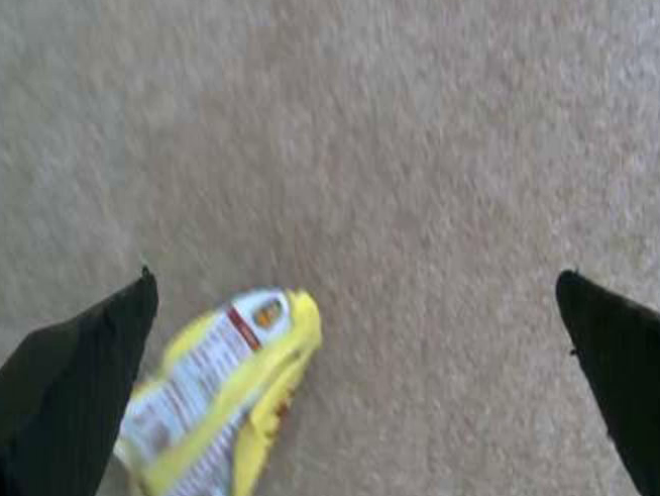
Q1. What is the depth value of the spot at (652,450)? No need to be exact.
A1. 0.09 m

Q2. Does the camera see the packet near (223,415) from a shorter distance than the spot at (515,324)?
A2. yes

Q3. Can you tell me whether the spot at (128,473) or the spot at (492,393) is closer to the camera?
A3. the spot at (128,473)

